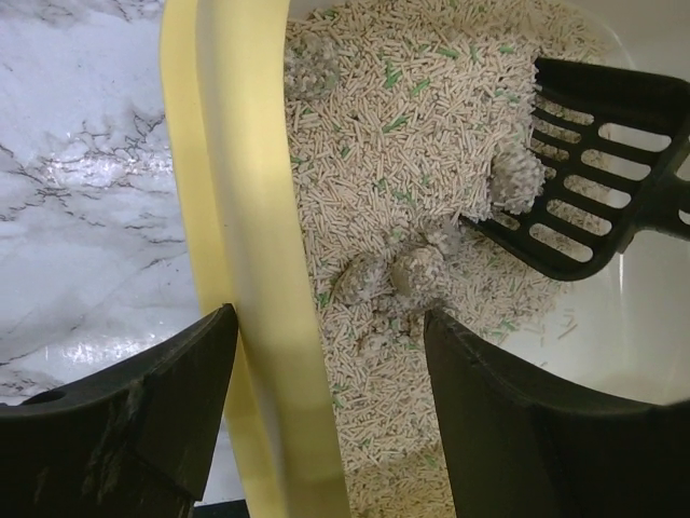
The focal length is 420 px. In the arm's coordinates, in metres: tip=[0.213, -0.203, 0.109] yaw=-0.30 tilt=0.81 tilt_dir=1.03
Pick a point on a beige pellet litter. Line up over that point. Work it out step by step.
Beige pellet litter: pixel (394, 150)
Going straight down, the gripper lands at: (296, 282)
Gap right in the image ≈ 0.046 m
Gap up in the image ≈ 0.070 m
Image right, in the arm's axes = (cos(yaw), sin(yaw)) = (cos(-0.30), sin(-0.30)) = (0.955, -0.296)
Image up, in the arm's axes = (-sin(yaw), cos(yaw)) = (0.296, 0.955)
Move = gap right × image right + gap up × image up = 0.046 × (0.955, -0.296) + 0.070 × (0.296, 0.955) = (0.065, 0.053) m
Goal = tip + move = (0.213, -0.203) + (0.065, 0.053) = (0.278, -0.150) m
Distance to move = √(0.065² + 0.053²) = 0.084 m
Lined up to begin with (within 0.02 m)? 0.084 ≥ 0.02, so no
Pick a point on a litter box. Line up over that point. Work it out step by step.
Litter box: pixel (626, 350)
Going straight down, the gripper lands at: (296, 282)
Gap right in the image ≈ 0.236 m
Gap up in the image ≈ -0.058 m
Image right, in the arm's axes = (cos(yaw), sin(yaw)) = (cos(-0.30), sin(-0.30)) = (0.955, -0.296)
Image up, in the arm's axes = (-sin(yaw), cos(yaw)) = (0.296, 0.955)
Move = gap right × image right + gap up × image up = 0.236 × (0.955, -0.296) + (-0.058) × (0.296, 0.955) = (0.208, -0.125) m
Goal = tip + move = (0.213, -0.203) + (0.208, -0.125) = (0.421, -0.328) m
Distance to move = √(0.208² + (-0.125)²) = 0.243 m
Lined up to begin with (within 0.02 m)? 0.243 ≥ 0.02, so no
